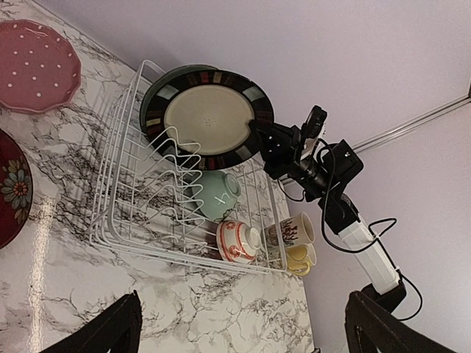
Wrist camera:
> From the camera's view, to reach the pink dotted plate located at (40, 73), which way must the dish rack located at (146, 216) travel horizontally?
Left
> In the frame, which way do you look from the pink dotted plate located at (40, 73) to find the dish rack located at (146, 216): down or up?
Down
